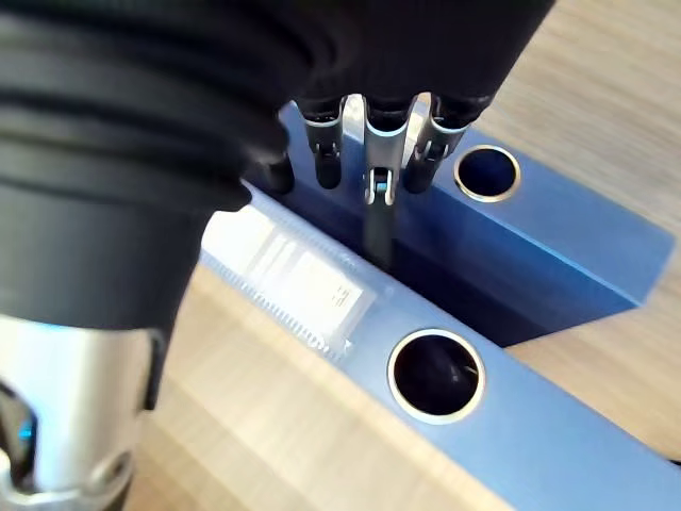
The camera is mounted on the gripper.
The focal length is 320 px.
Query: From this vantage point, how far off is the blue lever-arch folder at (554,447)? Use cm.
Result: I'd say 12.4 cm.
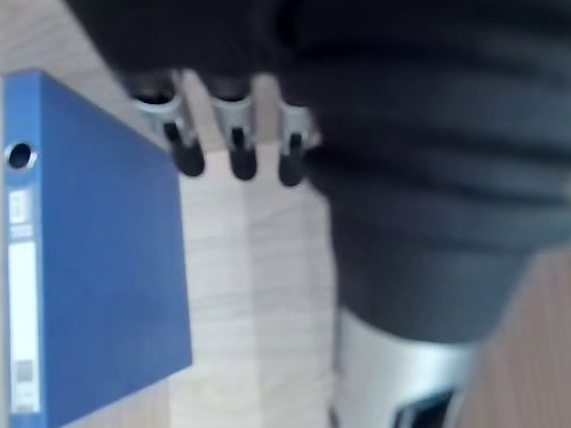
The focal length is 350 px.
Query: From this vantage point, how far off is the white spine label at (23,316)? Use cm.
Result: I'd say 26.5 cm.
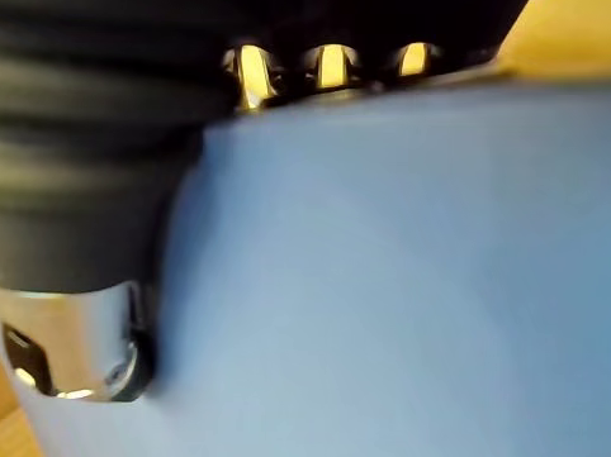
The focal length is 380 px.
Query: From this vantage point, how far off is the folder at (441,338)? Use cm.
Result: I'd say 5.6 cm.
